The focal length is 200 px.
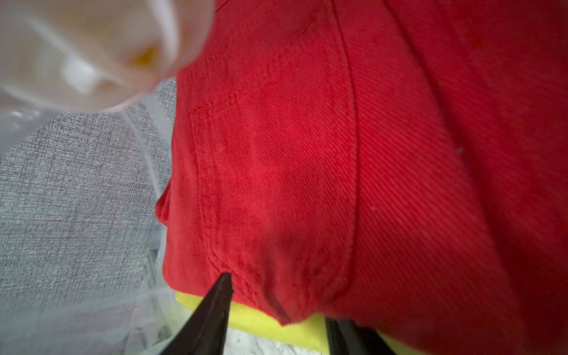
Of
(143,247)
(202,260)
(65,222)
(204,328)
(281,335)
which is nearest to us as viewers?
(204,328)

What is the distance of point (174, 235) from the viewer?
166 millimetres

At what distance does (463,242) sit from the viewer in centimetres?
5.9

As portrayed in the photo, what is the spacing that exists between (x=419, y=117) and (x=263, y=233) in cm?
8.7

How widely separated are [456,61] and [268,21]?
0.097 metres

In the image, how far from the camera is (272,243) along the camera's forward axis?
0.107m

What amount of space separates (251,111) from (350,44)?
0.063 metres

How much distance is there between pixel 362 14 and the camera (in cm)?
8.1

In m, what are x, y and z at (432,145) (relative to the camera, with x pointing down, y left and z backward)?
(-0.008, -0.050, -0.063)

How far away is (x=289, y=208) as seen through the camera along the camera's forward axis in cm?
9.9

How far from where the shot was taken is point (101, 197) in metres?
0.467

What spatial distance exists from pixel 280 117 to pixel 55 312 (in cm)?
72.4

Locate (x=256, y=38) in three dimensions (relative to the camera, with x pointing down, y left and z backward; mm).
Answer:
(-78, 13, -124)

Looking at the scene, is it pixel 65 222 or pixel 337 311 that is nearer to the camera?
pixel 337 311

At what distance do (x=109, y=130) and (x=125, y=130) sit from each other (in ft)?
0.094

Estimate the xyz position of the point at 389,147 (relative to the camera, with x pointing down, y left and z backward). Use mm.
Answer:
(-8, -40, -71)

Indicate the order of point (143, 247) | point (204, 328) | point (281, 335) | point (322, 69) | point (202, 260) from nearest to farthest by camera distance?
point (204, 328) < point (322, 69) < point (281, 335) < point (202, 260) < point (143, 247)

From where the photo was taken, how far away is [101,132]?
17.16 inches

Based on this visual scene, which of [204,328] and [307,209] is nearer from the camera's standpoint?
[204,328]

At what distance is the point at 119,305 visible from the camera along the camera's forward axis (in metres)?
0.555

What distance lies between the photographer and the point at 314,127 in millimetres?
91

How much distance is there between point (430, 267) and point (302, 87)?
0.084 meters

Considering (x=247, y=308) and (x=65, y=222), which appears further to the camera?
(x=65, y=222)
